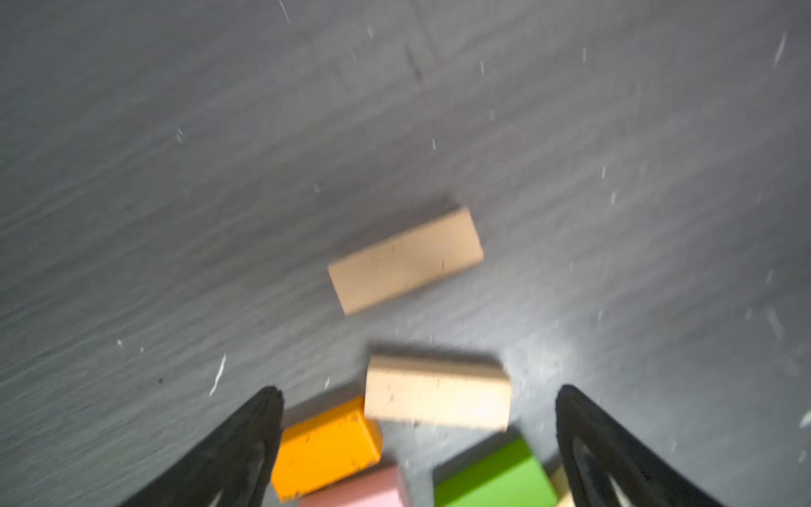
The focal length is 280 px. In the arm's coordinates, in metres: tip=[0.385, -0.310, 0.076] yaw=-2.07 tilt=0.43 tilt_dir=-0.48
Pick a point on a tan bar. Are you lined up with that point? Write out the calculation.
Tan bar: pixel (435, 250)
Going straight down, the gripper lands at: (413, 337)
Error right in the image ≈ 0.010 m
Error up in the image ≈ 0.046 m
Image right, in the arm's axes = (cos(yaw), sin(yaw)) = (cos(-2.07), sin(-2.07)) = (-0.479, -0.878)
Image up, in the arm's axes = (-sin(yaw), cos(yaw)) = (0.878, -0.479)
Move = error right * image right + error up * image up = 0.010 * (-0.479, -0.878) + 0.046 * (0.878, -0.479) = (0.036, -0.031) m
Target = tip + move = (0.385, -0.310) + (0.036, -0.031) = (0.421, -0.341) m
Length of the move = sqrt(0.036^2 + (-0.031)^2) = 0.048 m
Lined up (within 0.02 m)? 0.048 >= 0.02, so no
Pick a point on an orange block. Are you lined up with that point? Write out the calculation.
Orange block: pixel (327, 448)
Going straight down, the gripper lands at: (413, 337)
Error right in the image ≈ -0.045 m
Error up in the image ≈ -0.049 m
Image right, in the arm's axes = (cos(yaw), sin(yaw)) = (cos(-2.07), sin(-2.07)) = (-0.479, -0.878)
Image up, in the arm's axes = (-sin(yaw), cos(yaw)) = (0.878, -0.479)
Move = error right * image right + error up * image up = -0.045 * (-0.479, -0.878) + (-0.049) * (0.878, -0.479) = (-0.021, 0.063) m
Target = tip + move = (0.385, -0.310) + (-0.021, 0.063) = (0.364, -0.247) m
Length of the move = sqrt((-0.021)^2 + 0.063^2) = 0.066 m
Lined up (within 0.02 m)? 0.066 >= 0.02, so no
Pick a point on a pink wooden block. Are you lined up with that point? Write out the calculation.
Pink wooden block: pixel (376, 490)
Going straight down, the gripper lands at: (413, 337)
Error right in the image ≈ -0.020 m
Error up in the image ≈ -0.074 m
Image right, in the arm's axes = (cos(yaw), sin(yaw)) = (cos(-2.07), sin(-2.07)) = (-0.479, -0.878)
Image up, in the arm's axes = (-sin(yaw), cos(yaw)) = (0.878, -0.479)
Move = error right * image right + error up * image up = -0.020 * (-0.479, -0.878) + (-0.074) * (0.878, -0.479) = (-0.055, 0.053) m
Target = tip + move = (0.385, -0.310) + (-0.055, 0.053) = (0.330, -0.257) m
Length of the move = sqrt((-0.055)^2 + 0.053^2) = 0.076 m
Lined up (within 0.02 m)? 0.076 >= 0.02, so no
